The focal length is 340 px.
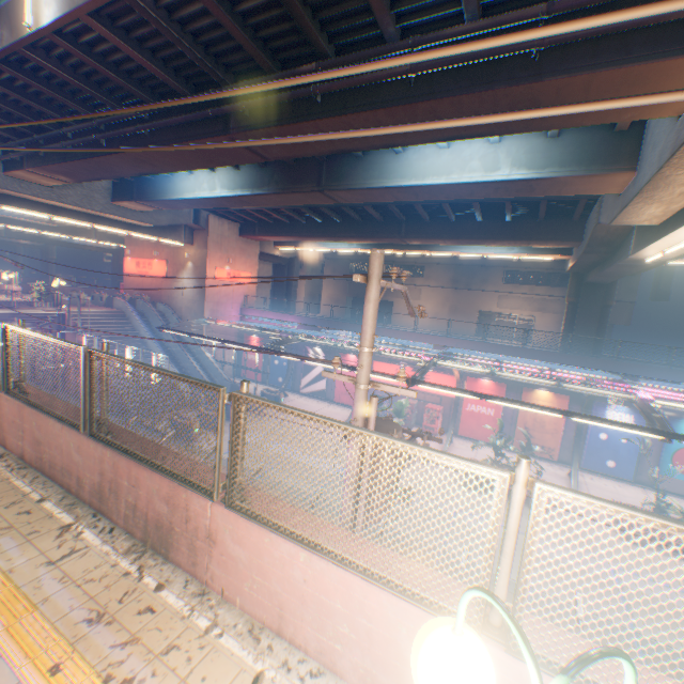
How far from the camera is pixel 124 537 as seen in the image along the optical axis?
4246 millimetres

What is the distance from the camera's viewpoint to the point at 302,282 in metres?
54.8

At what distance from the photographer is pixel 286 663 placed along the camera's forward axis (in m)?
3.01

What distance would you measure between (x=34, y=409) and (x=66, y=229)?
37991 mm

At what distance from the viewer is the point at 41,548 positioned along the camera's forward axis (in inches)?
157

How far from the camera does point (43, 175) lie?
1778cm

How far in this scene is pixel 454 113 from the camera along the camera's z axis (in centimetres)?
818

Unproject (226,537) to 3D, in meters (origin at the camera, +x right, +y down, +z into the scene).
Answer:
(-1.18, 1.98, 3.48)

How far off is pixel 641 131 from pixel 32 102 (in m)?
21.0

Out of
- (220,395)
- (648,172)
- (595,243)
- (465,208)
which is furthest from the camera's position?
(465,208)

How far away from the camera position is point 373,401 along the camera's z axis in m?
5.10

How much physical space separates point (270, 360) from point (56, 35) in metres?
25.4

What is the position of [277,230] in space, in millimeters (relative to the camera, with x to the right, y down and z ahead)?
(-5758, -9945, 30453)

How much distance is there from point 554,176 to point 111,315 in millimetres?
30420

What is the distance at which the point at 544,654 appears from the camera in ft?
7.03

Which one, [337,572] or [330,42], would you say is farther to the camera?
[330,42]

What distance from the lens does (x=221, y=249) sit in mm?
31016

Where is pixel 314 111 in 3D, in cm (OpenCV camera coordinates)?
(-73, -619, 919)

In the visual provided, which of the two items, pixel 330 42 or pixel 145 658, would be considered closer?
pixel 145 658

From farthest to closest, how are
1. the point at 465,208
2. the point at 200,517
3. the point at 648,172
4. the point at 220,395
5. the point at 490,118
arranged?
the point at 465,208, the point at 648,172, the point at 200,517, the point at 220,395, the point at 490,118

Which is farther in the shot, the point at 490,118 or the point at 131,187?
the point at 131,187

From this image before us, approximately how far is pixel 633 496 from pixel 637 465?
2201mm

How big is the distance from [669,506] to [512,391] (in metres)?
9.30
